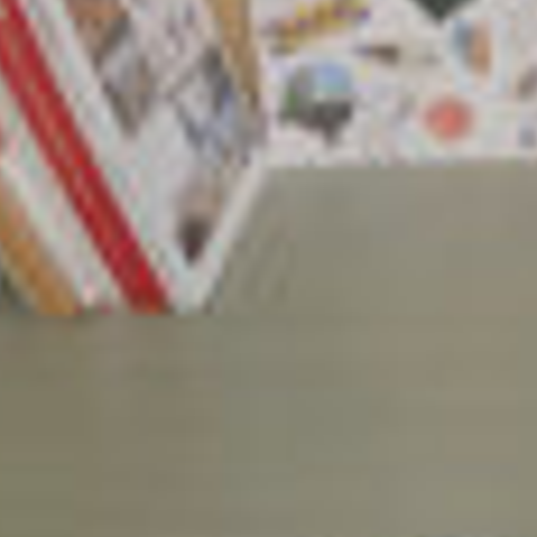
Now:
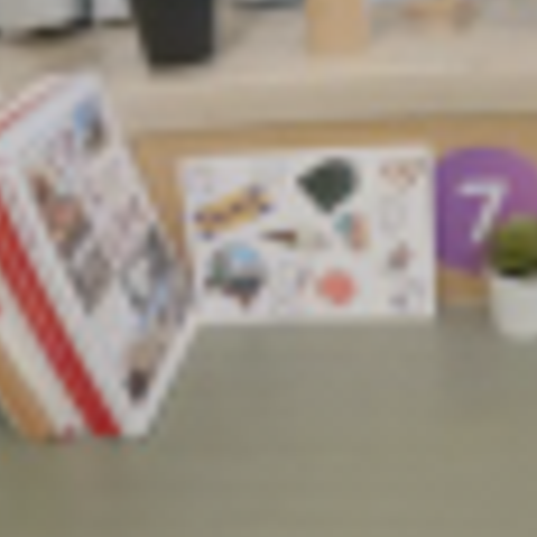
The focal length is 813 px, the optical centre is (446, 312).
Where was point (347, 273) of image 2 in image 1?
[462, 100]
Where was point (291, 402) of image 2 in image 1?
[399, 260]
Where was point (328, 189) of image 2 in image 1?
out of view
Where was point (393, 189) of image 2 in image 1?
out of view
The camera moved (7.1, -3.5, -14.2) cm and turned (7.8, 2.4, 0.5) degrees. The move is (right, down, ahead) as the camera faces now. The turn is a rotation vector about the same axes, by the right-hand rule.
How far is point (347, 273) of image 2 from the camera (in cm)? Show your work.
Match in image 1: (462, 100)
Lens distortion: small
Corrected for the turn = (462, 100) rotated by (-7.8, -2.4, -0.5) degrees = (427, 215)
Shift in x = 427 - 347 = 80 px
Pixels from centre = 427 - 446 = -19 px
Depth = (focal length × move right - pixels from centre × move ahead) / shift = (813 × 7.1 - (-19) × (-14.2)) / 80 = (5772.3 - 269.8) / 80 = 5502.5 / 80 = 68.8 cm
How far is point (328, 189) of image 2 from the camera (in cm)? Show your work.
Match in image 1: out of view, so can't triangulate
Depth ≈ 65.7 cm
